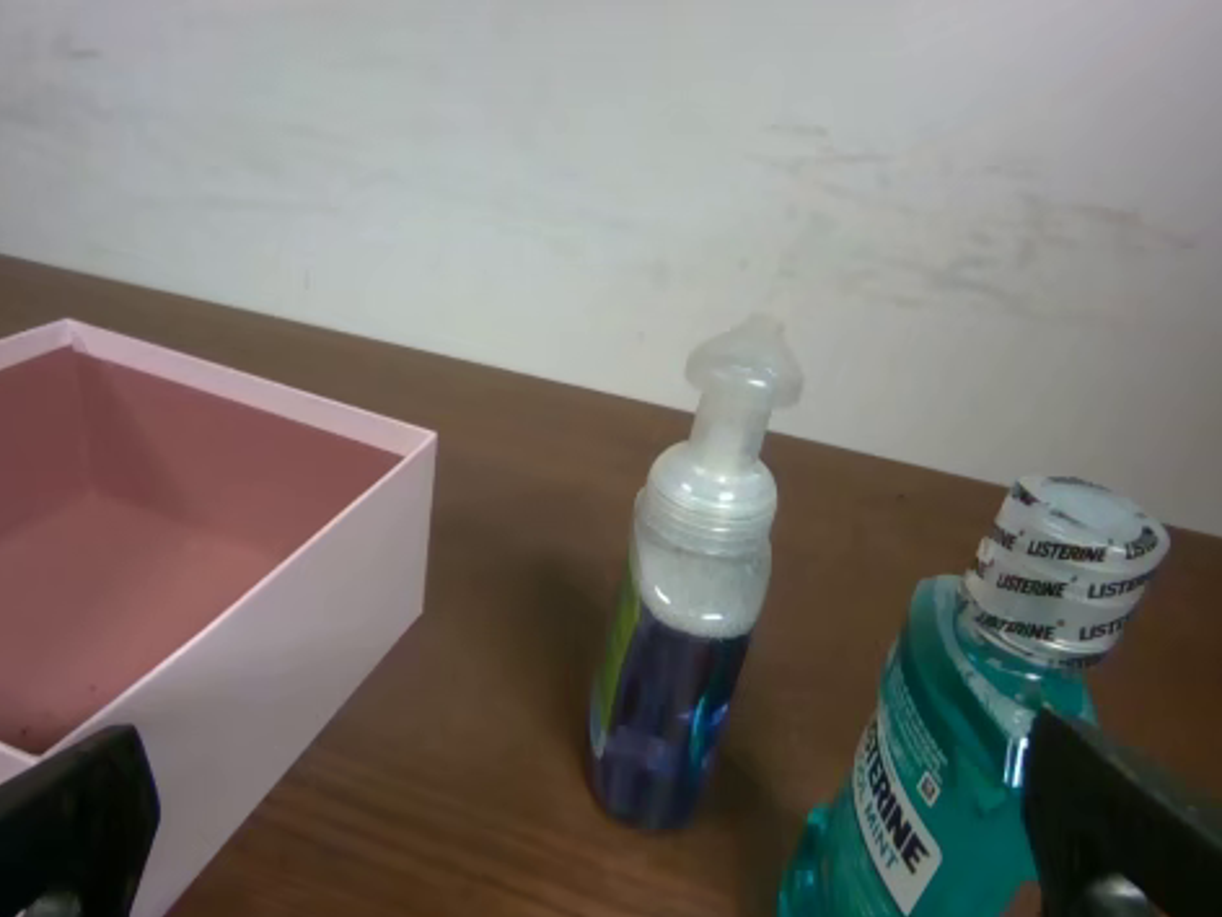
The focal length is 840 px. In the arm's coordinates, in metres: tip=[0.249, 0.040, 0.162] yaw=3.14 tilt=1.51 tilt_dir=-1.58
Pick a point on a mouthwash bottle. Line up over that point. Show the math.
Mouthwash bottle: at (979, 752)
Going straight down, the gripper lands: below the image
Gap right in the image ≈ 0.098 m
Gap up in the image ≈ 0.062 m
Image right, in the arm's axes = (cos(yaw), sin(yaw)) = (cos(3.14), sin(3.14)) = (-1.000, 0.002)
Image up, in the arm's axes = (-sin(yaw), cos(yaw)) = (-0.002, -1.000)
Move = gap right × image right + gap up × image up = 0.098 × (-1.000, 0.002) + 0.062 × (-0.002, -1.000) = (-0.098, -0.062) m
Goal = tip + move = (0.249, 0.040) + (-0.098, -0.062) = (0.151, -0.022) m
Distance to move = √((-0.098)² + (-0.062)²) = 0.116 m
Lined up already (within 0.02 m)? 0.116 ≥ 0.02, so no
